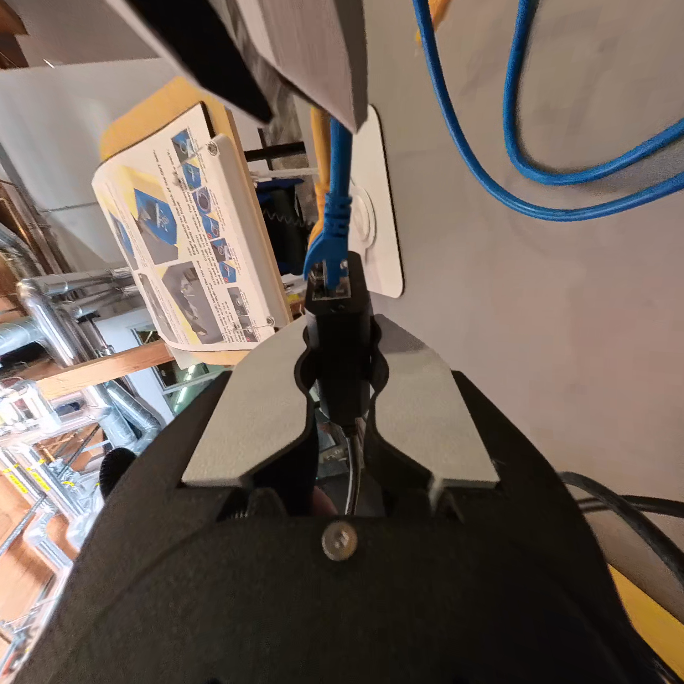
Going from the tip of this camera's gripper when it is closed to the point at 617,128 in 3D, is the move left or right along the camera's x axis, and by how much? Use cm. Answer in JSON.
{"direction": "right", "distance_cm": 13.4}

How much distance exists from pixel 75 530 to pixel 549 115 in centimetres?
370.5

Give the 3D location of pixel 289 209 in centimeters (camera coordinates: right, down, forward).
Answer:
(-30.5, -76.4, 165.7)

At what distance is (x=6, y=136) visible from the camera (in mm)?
3194

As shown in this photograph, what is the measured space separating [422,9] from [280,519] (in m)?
0.232

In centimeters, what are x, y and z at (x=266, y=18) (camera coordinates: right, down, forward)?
(-1.2, -5.3, 4.7)

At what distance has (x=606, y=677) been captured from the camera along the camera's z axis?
36 millimetres

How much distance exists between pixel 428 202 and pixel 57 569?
12.623 ft

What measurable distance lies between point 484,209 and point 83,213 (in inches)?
196.45

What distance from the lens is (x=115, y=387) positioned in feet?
10.695

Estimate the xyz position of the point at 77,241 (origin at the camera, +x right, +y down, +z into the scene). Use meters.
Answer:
(-3.376, -1.278, 3.657)

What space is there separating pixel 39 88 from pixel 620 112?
210.90 inches

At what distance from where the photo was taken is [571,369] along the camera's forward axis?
20.2 centimetres

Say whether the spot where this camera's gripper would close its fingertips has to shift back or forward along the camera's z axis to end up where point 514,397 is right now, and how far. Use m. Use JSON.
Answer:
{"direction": "forward", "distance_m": 0.118}

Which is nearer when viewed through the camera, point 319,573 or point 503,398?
point 319,573

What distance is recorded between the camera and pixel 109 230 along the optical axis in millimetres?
3732

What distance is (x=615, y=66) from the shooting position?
133 mm

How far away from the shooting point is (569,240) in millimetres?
175

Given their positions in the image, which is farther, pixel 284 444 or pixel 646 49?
pixel 646 49

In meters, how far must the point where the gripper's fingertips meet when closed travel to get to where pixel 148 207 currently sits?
0.394

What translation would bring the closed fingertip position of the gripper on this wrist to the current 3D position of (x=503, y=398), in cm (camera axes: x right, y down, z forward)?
(15.4, 6.4, 13.3)

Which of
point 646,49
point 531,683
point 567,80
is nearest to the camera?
point 531,683

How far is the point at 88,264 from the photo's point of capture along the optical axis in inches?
148.10

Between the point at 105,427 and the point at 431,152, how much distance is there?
13.236 feet

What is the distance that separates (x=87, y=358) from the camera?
2664 mm

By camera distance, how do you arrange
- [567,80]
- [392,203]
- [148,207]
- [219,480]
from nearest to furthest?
[219,480] → [567,80] → [392,203] → [148,207]

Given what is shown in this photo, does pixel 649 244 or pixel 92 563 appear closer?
pixel 92 563
